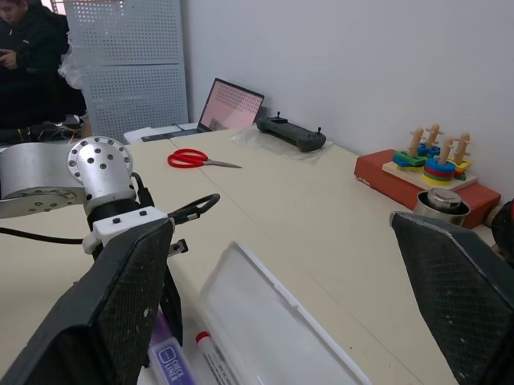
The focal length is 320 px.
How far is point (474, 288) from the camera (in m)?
0.065
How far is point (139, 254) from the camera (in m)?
0.075
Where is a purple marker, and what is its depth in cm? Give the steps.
Location: (169, 362)
Edge pixels: (150, 360), (180, 346)
Apparent size = sqrt((180 - 150)^2 + (360 - 346)^2) = 33 px
Actual size ≈ 3.1 cm
Depth = focal length * actual size / apparent size = 320 * 3.1 / 33 = 30.1 cm
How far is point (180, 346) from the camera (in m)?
0.310
